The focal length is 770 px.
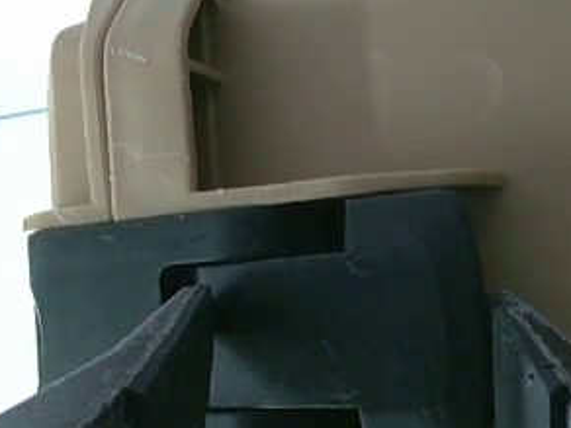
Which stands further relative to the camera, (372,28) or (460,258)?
(372,28)

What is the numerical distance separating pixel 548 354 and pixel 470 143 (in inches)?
2.43

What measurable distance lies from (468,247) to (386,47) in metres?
0.05

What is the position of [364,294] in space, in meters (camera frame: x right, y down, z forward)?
(0.015, 0.015, 0.143)

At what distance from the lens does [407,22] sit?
162mm

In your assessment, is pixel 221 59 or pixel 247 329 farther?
pixel 221 59

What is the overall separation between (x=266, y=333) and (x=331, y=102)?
5.2 centimetres

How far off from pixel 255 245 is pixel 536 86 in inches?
2.58

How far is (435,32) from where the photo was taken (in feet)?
0.53

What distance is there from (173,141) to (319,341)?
1.95 inches

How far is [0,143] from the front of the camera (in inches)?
37.59

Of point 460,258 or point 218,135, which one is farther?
point 218,135

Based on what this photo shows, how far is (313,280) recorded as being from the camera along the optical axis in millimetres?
146

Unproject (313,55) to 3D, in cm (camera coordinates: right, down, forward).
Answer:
(0.6, -3.4, 16.8)

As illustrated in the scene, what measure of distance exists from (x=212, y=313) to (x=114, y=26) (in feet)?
0.21

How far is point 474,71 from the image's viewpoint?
157 mm

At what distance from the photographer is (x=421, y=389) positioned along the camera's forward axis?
0.14 m

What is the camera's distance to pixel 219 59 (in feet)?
0.57

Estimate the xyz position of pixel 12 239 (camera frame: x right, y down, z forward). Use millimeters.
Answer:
(-321, 30, 940)

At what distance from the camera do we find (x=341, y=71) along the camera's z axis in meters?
0.17

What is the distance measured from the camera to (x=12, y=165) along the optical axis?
94.7cm
